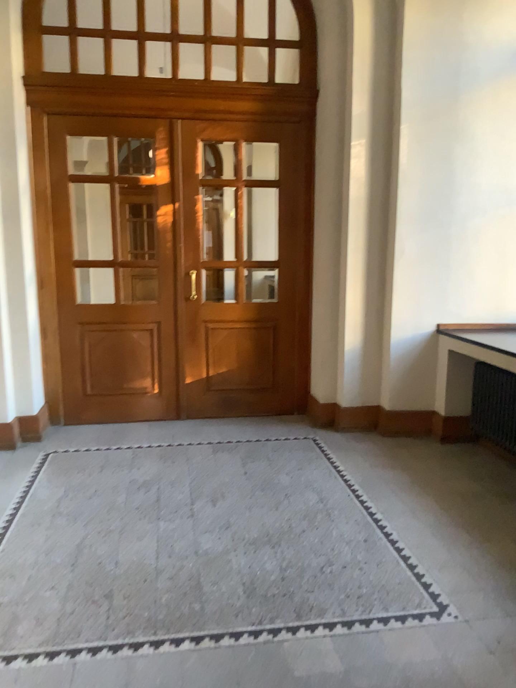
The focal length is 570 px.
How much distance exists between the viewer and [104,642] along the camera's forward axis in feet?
7.49

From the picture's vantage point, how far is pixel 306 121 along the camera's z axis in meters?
4.94

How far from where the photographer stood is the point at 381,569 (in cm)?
281

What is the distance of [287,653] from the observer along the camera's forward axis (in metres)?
2.22

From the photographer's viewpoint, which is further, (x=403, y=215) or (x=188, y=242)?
(x=188, y=242)

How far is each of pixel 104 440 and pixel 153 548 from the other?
5.91 ft

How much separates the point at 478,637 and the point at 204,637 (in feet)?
3.65

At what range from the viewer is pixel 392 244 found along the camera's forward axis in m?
4.65

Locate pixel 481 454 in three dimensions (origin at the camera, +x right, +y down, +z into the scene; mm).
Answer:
(1707, 897, 4359)

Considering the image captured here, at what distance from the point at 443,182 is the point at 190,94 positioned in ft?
7.16

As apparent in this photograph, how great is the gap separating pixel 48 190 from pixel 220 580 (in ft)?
11.4

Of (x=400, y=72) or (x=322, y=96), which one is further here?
(x=322, y=96)

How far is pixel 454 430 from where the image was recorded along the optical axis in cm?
462

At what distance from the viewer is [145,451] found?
4.41 m

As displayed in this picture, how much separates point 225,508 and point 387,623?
1.30m

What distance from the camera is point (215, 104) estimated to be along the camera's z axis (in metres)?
4.80

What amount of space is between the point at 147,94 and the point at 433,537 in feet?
12.9

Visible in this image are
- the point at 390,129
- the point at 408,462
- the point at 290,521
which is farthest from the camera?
the point at 390,129

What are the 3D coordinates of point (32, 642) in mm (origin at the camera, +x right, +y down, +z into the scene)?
(-895, 1219, 2281)

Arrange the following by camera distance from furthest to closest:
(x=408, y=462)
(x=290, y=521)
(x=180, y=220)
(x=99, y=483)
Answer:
(x=180, y=220) > (x=408, y=462) > (x=99, y=483) > (x=290, y=521)

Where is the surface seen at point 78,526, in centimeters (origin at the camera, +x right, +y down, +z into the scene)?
(-100, 107, 321)

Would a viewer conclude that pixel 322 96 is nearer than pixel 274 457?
No

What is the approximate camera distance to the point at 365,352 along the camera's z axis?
191 inches
